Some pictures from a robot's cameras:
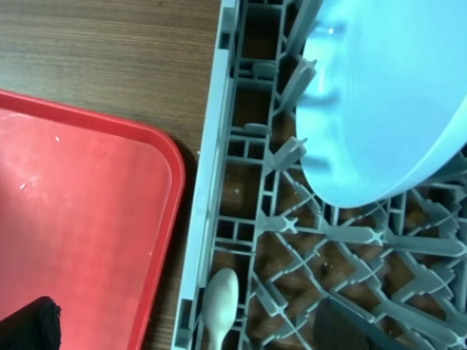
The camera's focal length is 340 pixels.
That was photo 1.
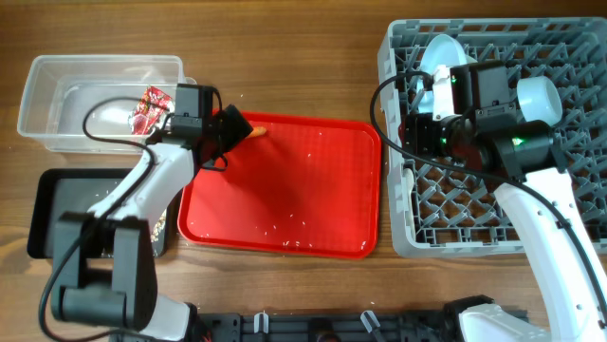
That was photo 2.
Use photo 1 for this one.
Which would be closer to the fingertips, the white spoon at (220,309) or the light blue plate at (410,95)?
The light blue plate.
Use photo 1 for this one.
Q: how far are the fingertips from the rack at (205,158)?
13.4 centimeters.
